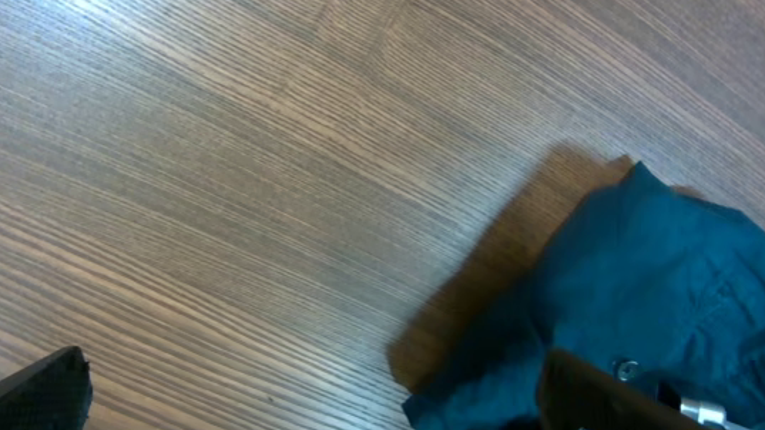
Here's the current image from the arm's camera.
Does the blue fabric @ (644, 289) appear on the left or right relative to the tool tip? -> right
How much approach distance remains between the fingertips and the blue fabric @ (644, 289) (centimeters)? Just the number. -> 16.6
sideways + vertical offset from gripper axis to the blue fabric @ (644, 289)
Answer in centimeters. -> 20.6 right / 10.1 down
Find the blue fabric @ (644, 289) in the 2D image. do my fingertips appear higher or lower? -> lower
